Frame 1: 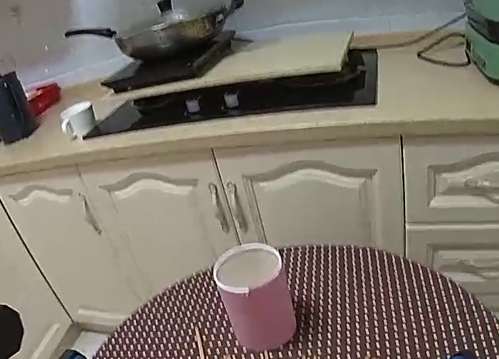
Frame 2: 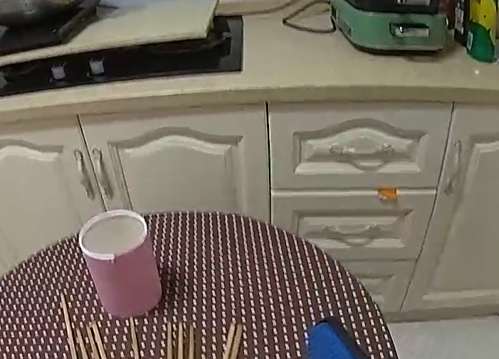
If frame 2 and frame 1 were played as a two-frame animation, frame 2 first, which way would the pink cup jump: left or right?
right
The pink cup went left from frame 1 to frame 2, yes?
yes
